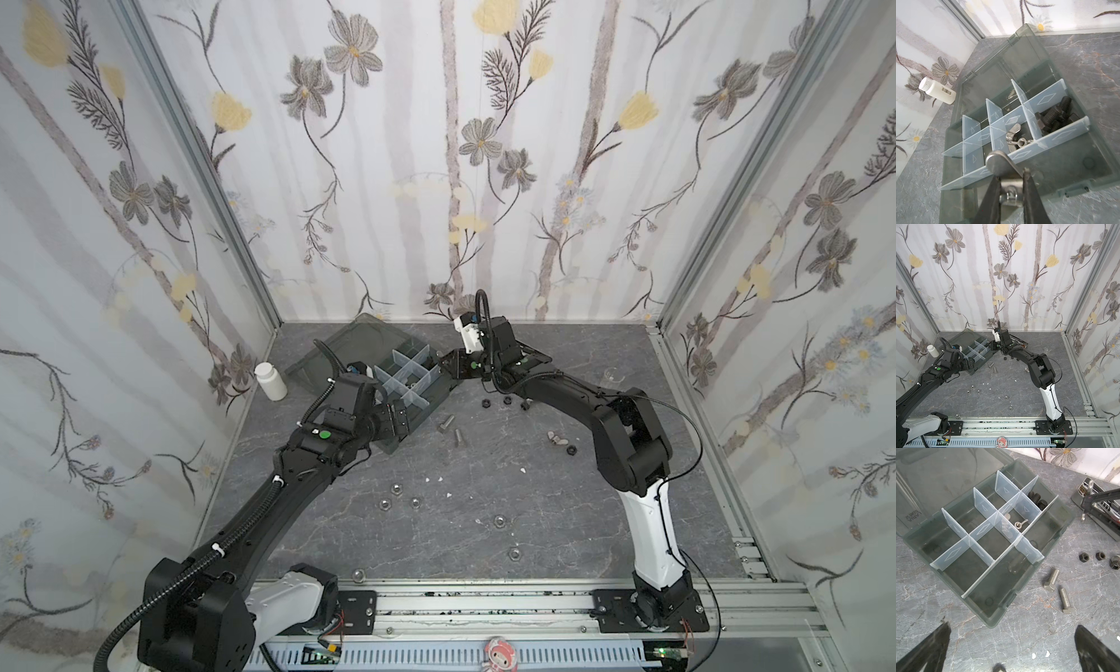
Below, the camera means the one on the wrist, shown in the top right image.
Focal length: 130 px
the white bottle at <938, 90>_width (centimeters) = 4.9
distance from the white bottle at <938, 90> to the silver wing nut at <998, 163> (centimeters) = 41.5
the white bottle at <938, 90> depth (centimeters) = 41.5
